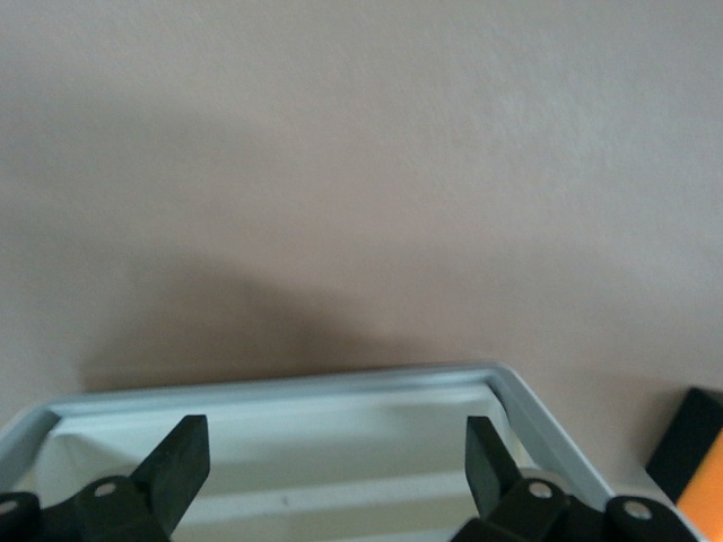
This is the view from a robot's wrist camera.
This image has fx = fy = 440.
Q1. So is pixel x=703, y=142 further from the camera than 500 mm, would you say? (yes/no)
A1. no

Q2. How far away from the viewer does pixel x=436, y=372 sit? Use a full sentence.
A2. From where the picture was taken, pixel x=436, y=372 is about 269 mm away.

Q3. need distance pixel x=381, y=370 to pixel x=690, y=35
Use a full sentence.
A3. Pixel x=381, y=370 and pixel x=690, y=35 are 243 mm apart.

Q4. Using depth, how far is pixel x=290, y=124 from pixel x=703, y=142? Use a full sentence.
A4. Between pixel x=290, y=124 and pixel x=703, y=142, the distance is 225 mm.

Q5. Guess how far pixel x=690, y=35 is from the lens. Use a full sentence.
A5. From the look of it, pixel x=690, y=35 is 220 mm from the camera.

